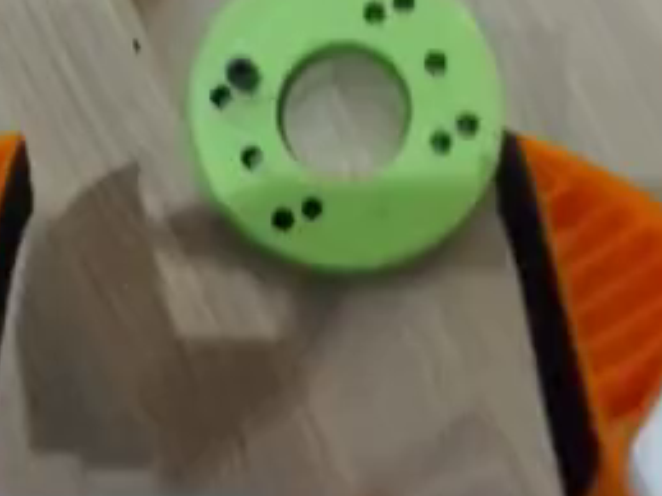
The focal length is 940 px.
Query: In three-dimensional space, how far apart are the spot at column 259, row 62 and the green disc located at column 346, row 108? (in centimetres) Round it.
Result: 3
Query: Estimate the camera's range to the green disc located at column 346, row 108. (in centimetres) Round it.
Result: 27
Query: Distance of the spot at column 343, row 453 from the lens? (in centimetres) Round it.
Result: 28
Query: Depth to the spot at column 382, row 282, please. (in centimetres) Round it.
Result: 28
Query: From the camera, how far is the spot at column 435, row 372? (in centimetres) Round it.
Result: 28
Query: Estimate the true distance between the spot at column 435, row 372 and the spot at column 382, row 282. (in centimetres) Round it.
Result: 3
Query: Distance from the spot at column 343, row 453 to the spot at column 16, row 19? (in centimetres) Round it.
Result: 16
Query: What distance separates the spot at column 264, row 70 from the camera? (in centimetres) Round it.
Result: 26
